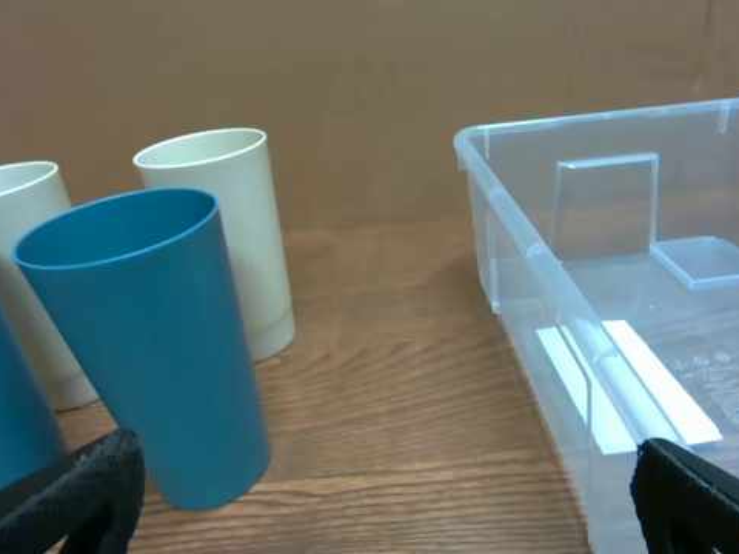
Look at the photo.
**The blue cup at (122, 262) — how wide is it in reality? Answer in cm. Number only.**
7.7

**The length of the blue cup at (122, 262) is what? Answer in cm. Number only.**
17.8

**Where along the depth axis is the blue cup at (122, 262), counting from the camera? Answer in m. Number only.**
0.200

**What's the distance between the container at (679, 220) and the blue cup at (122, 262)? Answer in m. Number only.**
0.465

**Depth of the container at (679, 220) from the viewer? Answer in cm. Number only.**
46.7

